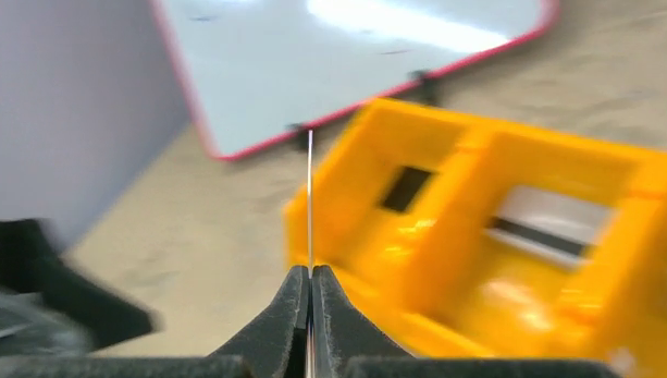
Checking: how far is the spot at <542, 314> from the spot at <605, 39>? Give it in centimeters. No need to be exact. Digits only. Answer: 30
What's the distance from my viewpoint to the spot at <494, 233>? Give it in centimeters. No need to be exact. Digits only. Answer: 39
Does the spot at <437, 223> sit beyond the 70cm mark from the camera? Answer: Nope.
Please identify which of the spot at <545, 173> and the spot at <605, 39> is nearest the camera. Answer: spot at <545, 173>
